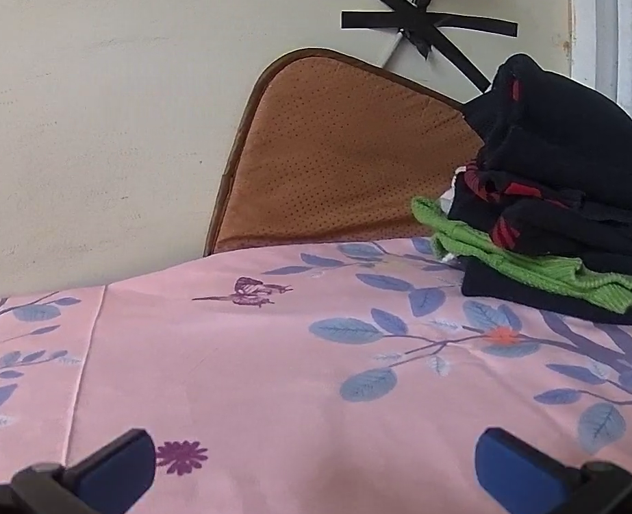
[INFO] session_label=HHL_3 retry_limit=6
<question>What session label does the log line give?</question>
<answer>HHL_3</answer>
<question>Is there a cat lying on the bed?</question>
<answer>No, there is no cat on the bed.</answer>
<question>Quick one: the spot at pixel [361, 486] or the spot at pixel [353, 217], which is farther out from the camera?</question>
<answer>the spot at pixel [353, 217]</answer>
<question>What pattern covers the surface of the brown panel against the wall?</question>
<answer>Small dots or perforations</answer>
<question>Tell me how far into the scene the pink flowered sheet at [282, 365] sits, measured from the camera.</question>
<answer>29.4 centimetres from the camera.</answer>
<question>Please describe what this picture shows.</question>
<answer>A gripper's two jaws reach over a pink sheet printed with leaves and flowers, with a stack of folded dark and green clothes at the right and a brown panel against a pale wall.</answer>
